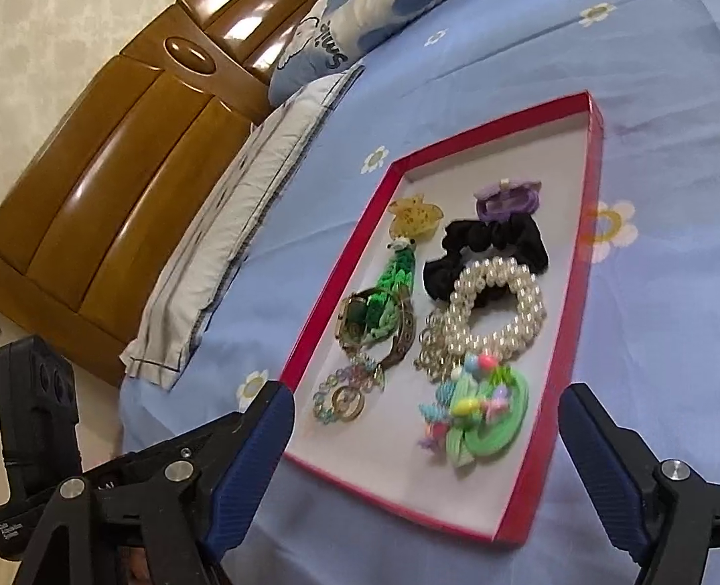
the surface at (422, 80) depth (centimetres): 53.7
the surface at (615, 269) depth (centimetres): 18.3
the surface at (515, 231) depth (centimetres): 22.6
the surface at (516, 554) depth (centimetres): 14.1
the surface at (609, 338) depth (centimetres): 16.8
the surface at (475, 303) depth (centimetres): 23.6
